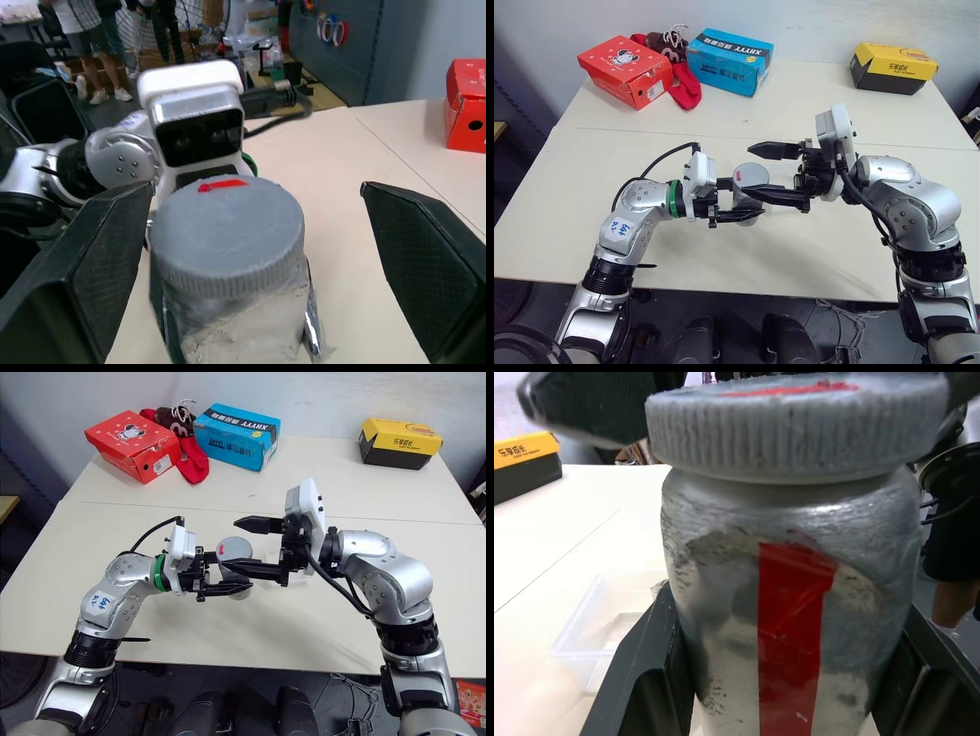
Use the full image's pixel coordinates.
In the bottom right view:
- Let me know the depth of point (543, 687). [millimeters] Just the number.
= 210
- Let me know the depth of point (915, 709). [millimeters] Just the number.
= 60
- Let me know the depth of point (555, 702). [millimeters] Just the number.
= 202
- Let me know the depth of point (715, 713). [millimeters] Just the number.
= 72
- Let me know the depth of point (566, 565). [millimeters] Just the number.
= 346
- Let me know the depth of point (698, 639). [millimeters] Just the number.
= 62
